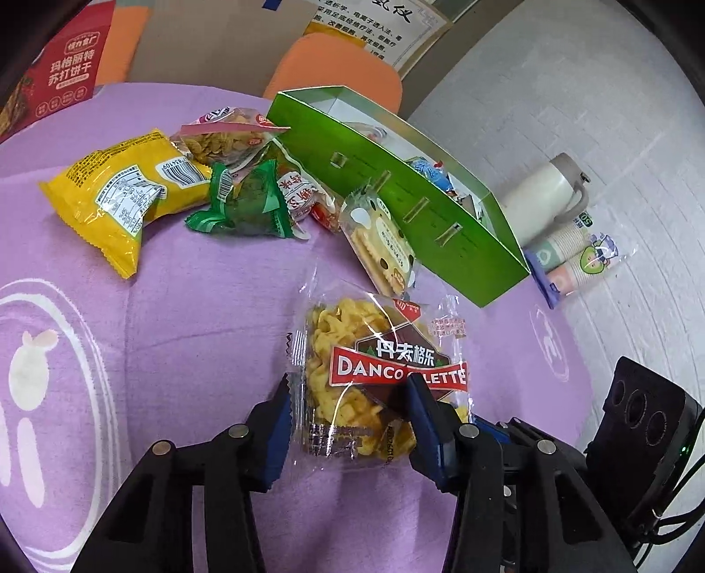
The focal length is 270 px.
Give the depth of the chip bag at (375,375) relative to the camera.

0.110 m.

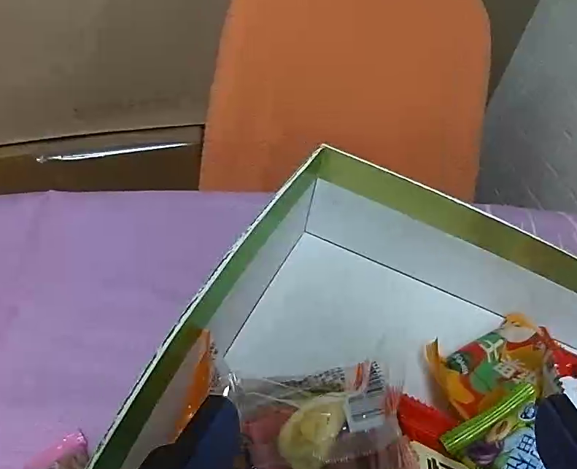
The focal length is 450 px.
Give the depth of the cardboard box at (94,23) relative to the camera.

0.498 m.

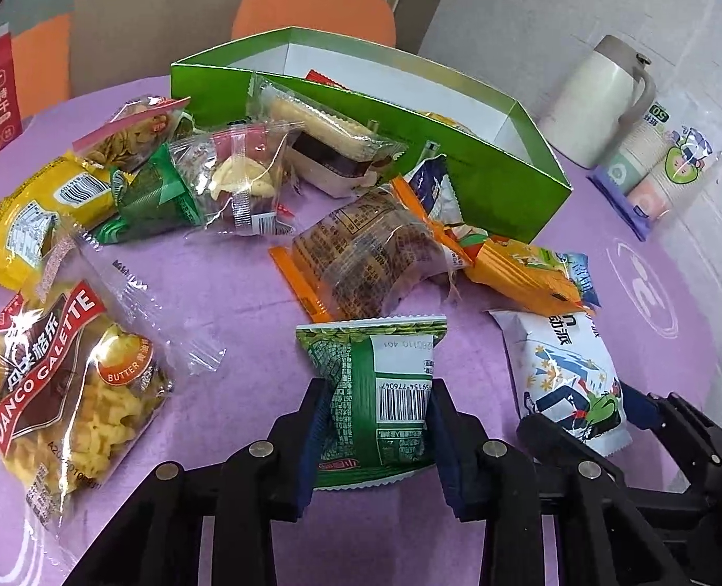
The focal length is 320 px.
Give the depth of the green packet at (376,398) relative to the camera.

0.104 m.

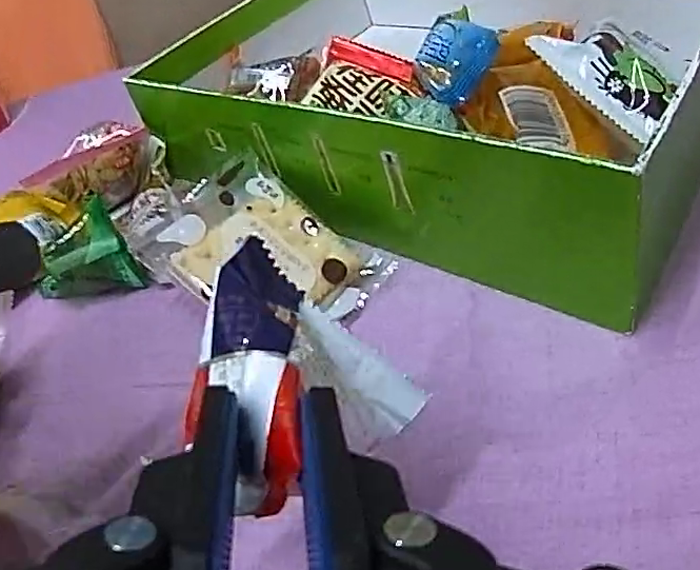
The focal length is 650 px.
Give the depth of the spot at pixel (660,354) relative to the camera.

0.196 m.

